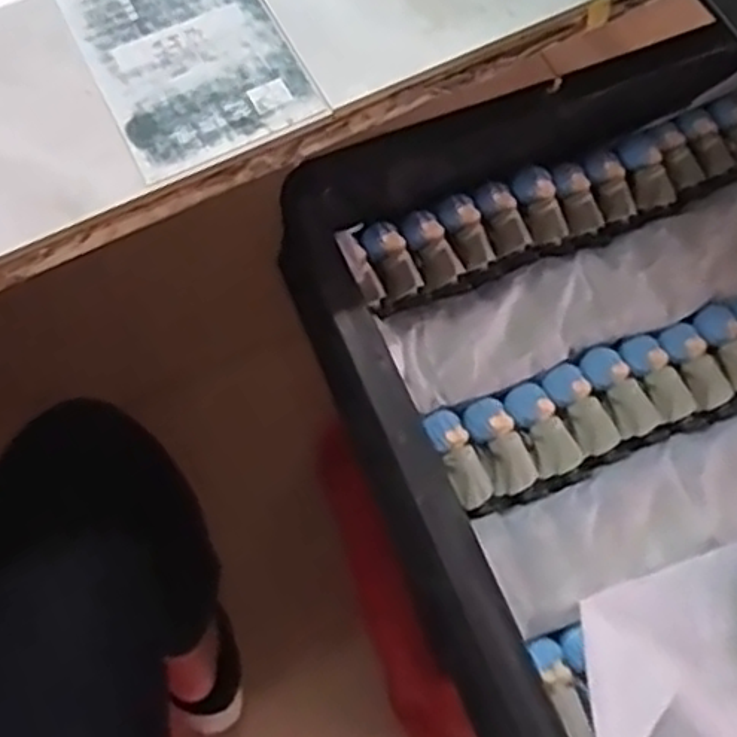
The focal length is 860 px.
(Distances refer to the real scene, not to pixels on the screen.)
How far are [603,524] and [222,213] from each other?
0.592m

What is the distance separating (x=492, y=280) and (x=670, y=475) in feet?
0.491

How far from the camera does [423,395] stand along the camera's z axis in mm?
522

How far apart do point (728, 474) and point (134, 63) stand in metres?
0.409

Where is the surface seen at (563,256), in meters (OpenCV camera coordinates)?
(0.125, -0.077, 0.566)

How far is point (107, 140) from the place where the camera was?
1.047ft

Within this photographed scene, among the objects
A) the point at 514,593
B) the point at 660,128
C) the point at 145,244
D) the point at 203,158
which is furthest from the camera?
the point at 145,244

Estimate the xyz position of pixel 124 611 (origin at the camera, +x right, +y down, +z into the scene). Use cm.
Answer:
(-12.7, 11.8, 46.8)

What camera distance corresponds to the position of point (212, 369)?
103.3 centimetres

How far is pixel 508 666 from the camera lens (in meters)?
0.444

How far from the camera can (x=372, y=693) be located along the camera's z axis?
1.002 meters

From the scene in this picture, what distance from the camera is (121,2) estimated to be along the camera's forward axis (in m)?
0.338

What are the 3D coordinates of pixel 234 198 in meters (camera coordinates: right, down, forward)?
(-0.154, -0.197, 0.951)

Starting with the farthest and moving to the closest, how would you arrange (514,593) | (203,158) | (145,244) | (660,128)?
1. (145,244)
2. (660,128)
3. (514,593)
4. (203,158)

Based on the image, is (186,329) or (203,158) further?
(186,329)

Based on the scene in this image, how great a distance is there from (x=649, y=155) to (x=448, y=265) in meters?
0.170

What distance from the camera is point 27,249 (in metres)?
0.311

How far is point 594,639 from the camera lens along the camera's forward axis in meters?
0.459

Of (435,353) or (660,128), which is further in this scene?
(660,128)

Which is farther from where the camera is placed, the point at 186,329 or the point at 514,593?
the point at 186,329

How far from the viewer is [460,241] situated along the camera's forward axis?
0.557 m

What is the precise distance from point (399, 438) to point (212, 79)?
8.14 inches

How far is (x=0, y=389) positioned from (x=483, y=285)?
2.107ft
